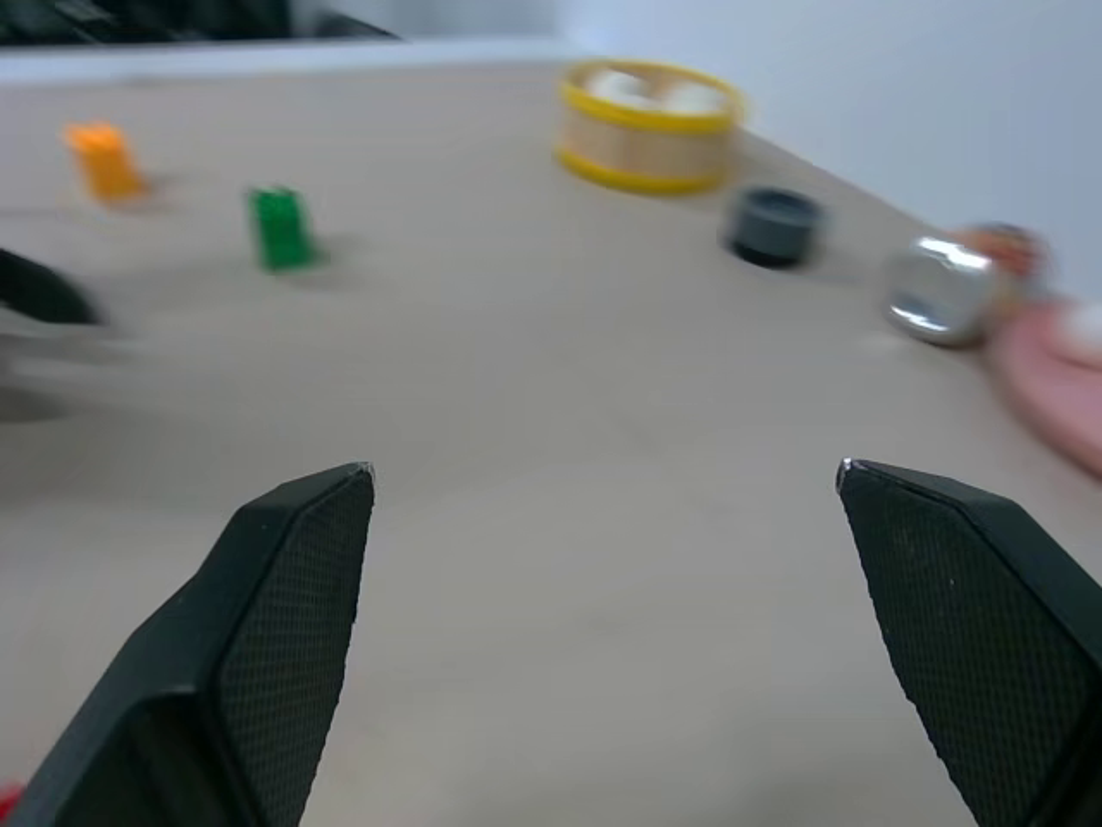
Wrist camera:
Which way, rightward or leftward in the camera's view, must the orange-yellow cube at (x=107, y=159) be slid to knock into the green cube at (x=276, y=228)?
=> rightward
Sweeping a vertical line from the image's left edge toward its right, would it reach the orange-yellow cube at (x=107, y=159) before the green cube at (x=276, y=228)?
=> yes
